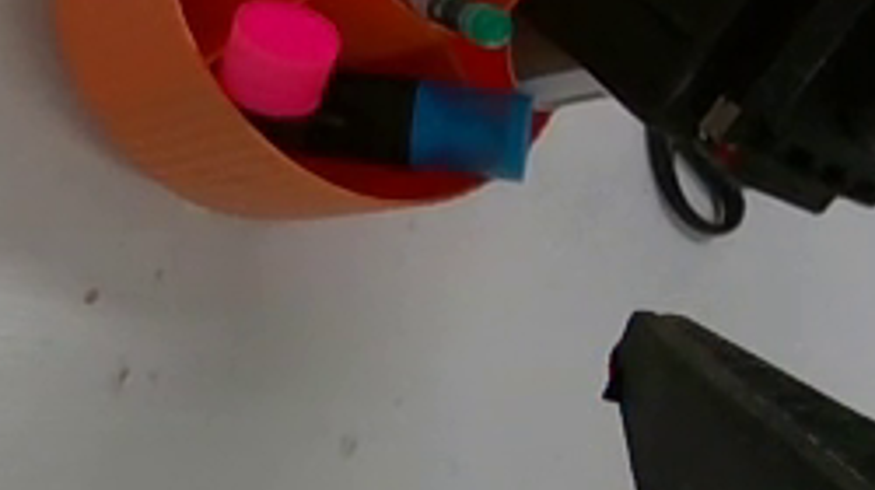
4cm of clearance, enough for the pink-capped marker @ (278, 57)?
Yes.
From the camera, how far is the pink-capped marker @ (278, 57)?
0.314m.
